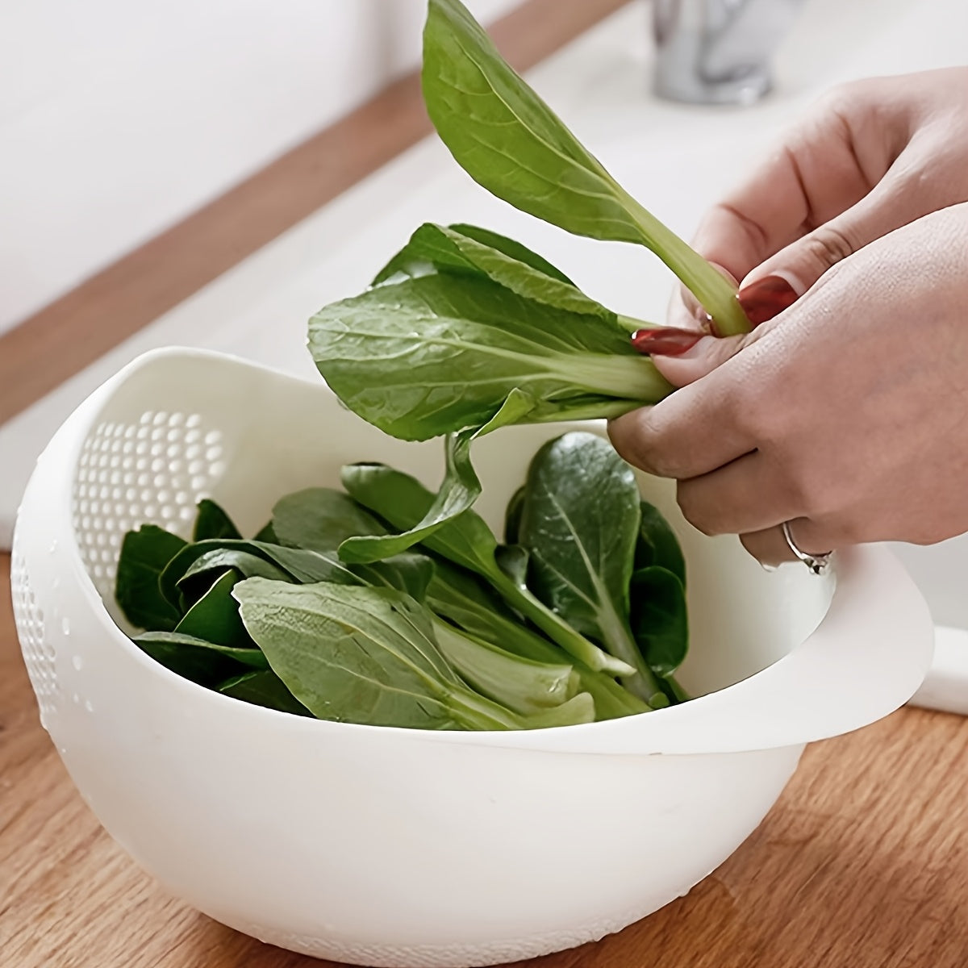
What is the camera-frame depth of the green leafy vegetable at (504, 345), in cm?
78.0
